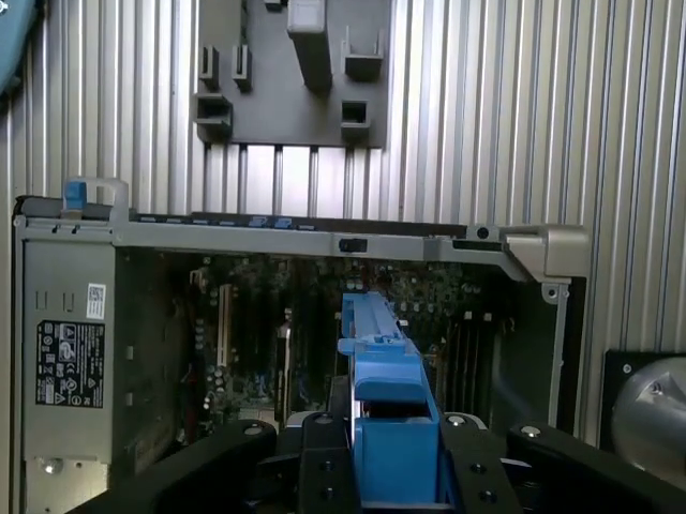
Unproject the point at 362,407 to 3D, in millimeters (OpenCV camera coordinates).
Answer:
(6, 40, 119)

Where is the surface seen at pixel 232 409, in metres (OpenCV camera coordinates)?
(-0.121, 0.161, 0.464)

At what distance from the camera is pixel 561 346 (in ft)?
1.04

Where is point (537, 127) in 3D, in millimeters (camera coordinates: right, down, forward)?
(216, -150, 467)

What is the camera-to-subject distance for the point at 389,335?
0.16 meters

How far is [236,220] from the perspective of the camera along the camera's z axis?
1.468 ft

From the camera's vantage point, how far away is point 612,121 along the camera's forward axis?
467 mm

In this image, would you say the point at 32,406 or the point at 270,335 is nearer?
the point at 32,406

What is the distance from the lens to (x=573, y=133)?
46.7 centimetres

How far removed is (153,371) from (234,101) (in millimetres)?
287

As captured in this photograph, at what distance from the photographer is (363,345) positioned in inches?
5.72

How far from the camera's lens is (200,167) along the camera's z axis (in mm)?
464

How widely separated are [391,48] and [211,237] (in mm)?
312

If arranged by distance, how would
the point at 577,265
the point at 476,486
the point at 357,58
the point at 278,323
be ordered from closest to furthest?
the point at 476,486, the point at 577,265, the point at 357,58, the point at 278,323

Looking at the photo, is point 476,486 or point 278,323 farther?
point 278,323

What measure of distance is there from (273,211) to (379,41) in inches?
8.32

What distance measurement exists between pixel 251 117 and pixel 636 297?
473 millimetres

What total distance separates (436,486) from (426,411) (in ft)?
0.06

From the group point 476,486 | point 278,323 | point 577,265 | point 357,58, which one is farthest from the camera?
point 278,323

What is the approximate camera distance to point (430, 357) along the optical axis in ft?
1.51

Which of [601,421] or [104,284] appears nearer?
[104,284]

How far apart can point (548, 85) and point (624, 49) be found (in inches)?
3.69

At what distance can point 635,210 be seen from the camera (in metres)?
0.47
